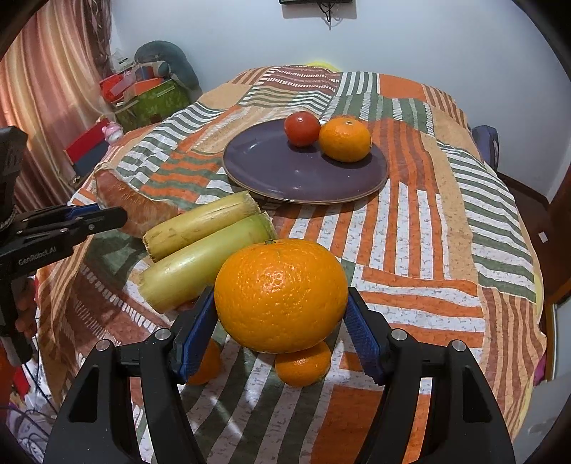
- Depth to the purple plate at (286, 175), please. [millimeters] Answer in JSON.
- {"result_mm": 236}
- Which is the far one, the red tomato at (302, 129) or the striped cloth at (428, 250)? Answer in JSON.
- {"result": "red tomato"}
- How far is it from the striped cloth at (428, 250) over to the purple plate at (286, 175), in millimeters? Answer in JSON.
- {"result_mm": 166}
- need distance the red tomato at (302, 129) to the spot at pixel (148, 160)
[millimeters] Answer in JSON.
- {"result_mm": 241}
- Give the depth of the orange at (344, 139) relative to the camera. [millimeters] Answer in JSON.
- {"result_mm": 222}
- Tell me if the spot at pixel (170, 306) is beyond 200 millimeters from the camera. Answer in JSON.
- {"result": false}
- Estimate depth: the spot at pixel (195, 223). [millimeters] Answer in JSON.
- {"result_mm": 172}
